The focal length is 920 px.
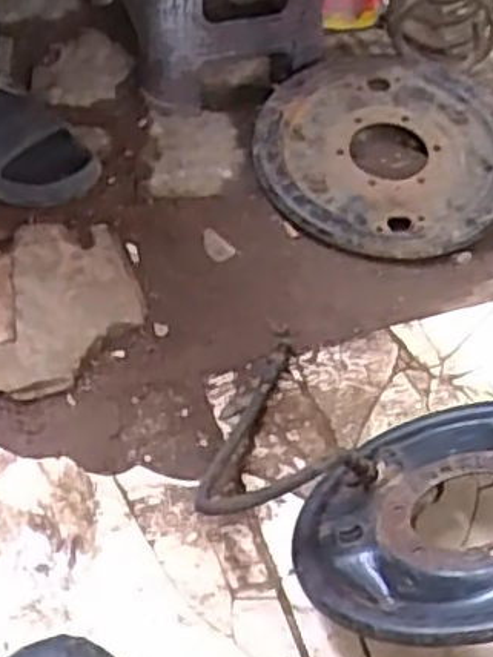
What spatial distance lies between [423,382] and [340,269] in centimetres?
16.0

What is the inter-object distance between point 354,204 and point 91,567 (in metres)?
0.497

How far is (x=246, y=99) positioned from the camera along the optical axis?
1131 millimetres

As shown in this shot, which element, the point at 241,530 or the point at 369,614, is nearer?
the point at 369,614

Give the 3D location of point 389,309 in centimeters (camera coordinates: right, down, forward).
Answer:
(14.6, -1.9, 93.2)

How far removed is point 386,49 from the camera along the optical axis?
1.199m

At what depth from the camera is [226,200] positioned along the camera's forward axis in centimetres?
103.6

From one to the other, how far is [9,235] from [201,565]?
0.414 m

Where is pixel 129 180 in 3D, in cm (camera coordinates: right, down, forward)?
(-12.9, -16.2, 104.3)

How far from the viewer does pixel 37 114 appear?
1010 millimetres

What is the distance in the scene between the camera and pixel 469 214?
39.19 inches

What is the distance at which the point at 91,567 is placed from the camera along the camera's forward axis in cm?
73.4

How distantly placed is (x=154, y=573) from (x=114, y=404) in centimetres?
18.1

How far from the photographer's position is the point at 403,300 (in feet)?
3.087

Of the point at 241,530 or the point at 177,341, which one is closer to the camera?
the point at 241,530

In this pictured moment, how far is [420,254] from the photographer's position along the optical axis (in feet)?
3.189

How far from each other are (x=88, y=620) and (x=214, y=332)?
315 millimetres

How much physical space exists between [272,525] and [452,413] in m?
0.184

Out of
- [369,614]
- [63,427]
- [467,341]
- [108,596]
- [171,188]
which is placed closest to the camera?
[369,614]

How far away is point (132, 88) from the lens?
113.3 centimetres

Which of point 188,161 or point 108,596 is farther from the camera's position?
point 188,161

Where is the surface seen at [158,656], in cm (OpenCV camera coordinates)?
(-6.7, 25.1, 68.5)

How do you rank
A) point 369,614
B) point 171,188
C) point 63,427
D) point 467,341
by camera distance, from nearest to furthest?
point 369,614, point 63,427, point 467,341, point 171,188
